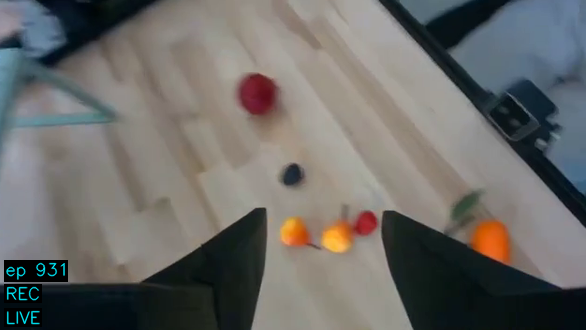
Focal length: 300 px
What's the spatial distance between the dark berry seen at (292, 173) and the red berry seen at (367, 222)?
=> 3.7 inches
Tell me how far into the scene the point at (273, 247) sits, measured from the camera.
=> 13.1 inches
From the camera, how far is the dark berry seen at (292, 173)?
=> 13.1 inches
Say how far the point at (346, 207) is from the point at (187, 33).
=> 13.0 inches
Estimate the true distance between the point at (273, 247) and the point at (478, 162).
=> 9.5 inches
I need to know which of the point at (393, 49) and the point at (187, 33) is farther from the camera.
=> the point at (187, 33)
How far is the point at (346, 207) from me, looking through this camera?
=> 13.0 inches
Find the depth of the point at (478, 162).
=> 12.7 inches
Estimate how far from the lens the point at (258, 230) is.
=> 3.5 inches
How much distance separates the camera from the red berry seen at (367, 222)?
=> 12.1 inches
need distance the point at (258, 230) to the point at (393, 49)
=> 14.0 inches
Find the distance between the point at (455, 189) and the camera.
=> 12.5 inches
